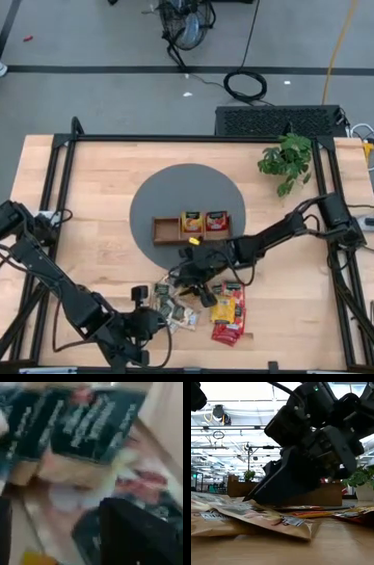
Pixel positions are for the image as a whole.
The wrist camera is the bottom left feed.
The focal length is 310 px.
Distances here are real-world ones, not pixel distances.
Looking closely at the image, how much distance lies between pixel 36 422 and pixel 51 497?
3.3cm

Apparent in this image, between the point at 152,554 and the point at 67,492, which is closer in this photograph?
the point at 152,554

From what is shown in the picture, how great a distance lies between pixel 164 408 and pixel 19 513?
0.087 metres

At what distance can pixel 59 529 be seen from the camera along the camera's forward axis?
0.392ft

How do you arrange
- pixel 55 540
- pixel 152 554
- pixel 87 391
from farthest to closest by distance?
pixel 87 391, pixel 55 540, pixel 152 554

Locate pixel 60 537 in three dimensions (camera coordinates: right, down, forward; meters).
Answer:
(-0.012, 0.024, 0.118)

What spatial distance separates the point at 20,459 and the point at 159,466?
0.057 meters

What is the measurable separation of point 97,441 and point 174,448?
0.036 meters

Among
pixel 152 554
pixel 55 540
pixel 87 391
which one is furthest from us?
pixel 87 391

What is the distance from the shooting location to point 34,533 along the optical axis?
0.387 feet

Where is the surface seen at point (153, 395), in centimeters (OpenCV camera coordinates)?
(3.0, -3.9, 16.2)

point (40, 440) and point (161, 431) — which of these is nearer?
point (40, 440)

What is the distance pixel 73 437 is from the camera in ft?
0.423

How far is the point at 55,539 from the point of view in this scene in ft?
0.385

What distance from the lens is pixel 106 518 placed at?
10.3cm

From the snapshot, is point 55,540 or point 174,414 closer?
point 55,540

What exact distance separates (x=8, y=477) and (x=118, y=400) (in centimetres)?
5.9

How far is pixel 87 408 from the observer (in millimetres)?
135

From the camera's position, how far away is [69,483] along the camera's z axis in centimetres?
12.3

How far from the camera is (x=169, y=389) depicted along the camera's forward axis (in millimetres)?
165

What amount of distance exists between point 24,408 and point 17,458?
0.085 feet

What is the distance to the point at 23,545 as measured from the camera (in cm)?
11.5

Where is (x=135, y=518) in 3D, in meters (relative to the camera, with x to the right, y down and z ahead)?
(0.011, 0.012, 0.089)
